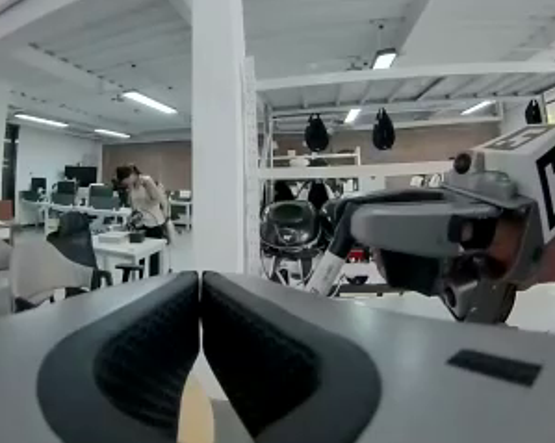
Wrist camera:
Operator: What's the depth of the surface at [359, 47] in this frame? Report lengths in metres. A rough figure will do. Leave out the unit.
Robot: 2.92
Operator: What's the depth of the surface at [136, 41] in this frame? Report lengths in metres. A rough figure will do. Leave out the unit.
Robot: 2.23
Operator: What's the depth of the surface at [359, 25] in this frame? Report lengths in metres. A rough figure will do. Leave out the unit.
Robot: 2.44
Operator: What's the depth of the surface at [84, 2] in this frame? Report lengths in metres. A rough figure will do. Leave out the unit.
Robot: 1.20
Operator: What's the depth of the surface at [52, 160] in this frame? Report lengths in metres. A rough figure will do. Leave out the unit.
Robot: 4.13
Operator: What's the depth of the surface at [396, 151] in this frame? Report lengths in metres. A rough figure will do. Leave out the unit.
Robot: 5.22
